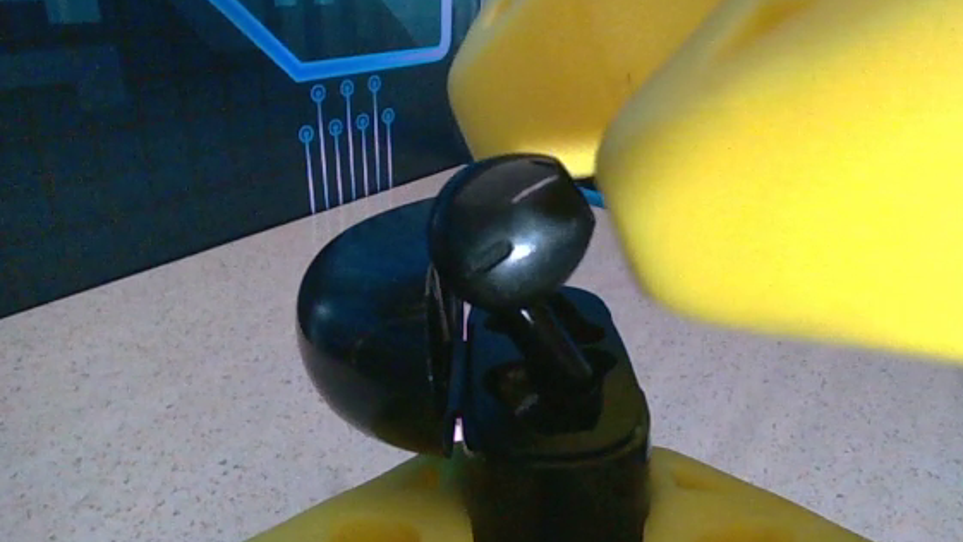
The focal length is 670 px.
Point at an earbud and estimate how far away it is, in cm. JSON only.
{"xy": [512, 220], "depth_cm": 5.5}
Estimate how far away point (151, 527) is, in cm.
33.9
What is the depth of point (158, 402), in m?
0.424
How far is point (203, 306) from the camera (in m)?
0.529
